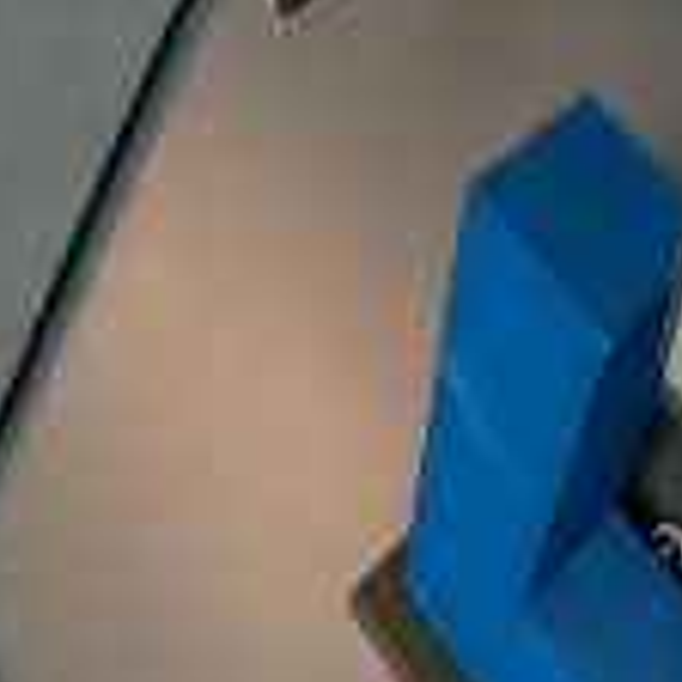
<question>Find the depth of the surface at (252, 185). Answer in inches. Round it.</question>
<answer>From the viewpoint of this photo, the surface at (252, 185) is 12 inches away.</answer>
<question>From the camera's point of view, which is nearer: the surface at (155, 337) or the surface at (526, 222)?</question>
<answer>Comparing the surface at (155, 337) with the surface at (526, 222), the nearer to the camera is the surface at (526, 222).</answer>
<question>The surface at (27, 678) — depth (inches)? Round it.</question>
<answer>The range from the camera to the surface at (27, 678) is 14 inches.</answer>
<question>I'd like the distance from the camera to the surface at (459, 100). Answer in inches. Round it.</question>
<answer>The distance from the camera to the surface at (459, 100) is 10 inches.</answer>
